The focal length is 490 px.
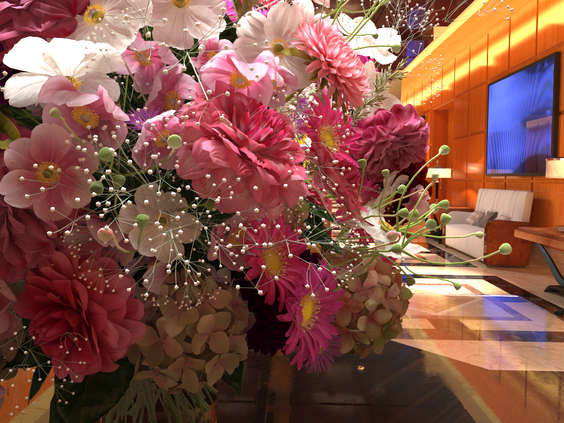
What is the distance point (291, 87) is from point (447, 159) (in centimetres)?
1124

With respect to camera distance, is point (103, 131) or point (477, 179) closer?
point (103, 131)

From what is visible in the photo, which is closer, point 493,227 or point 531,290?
point 531,290

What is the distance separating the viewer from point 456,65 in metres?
9.36

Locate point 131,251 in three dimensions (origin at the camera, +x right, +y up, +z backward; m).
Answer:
(-0.11, -0.04, -0.35)

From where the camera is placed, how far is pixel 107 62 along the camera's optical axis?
1.17ft

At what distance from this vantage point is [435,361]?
0.86 metres

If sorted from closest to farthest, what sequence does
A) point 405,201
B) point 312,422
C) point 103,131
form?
point 103,131 → point 405,201 → point 312,422

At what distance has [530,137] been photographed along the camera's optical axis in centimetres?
631

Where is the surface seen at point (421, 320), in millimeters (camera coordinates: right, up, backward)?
(317, -292, -1112)

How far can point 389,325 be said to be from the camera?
503 mm

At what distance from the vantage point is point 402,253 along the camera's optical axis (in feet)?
22.9

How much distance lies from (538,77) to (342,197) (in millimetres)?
6677

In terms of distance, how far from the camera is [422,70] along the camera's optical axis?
11.9 m

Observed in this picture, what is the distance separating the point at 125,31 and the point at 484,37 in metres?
8.72

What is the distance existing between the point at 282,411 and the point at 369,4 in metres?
6.25

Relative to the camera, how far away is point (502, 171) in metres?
7.12

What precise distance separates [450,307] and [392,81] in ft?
50.1

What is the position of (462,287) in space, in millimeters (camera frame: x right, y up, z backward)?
(1793, -947, -4851)

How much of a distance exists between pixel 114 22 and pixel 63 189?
0.13 m

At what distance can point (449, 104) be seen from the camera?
33.4ft

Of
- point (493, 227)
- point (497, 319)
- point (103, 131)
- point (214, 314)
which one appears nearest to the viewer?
point (103, 131)

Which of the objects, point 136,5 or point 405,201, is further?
point 405,201
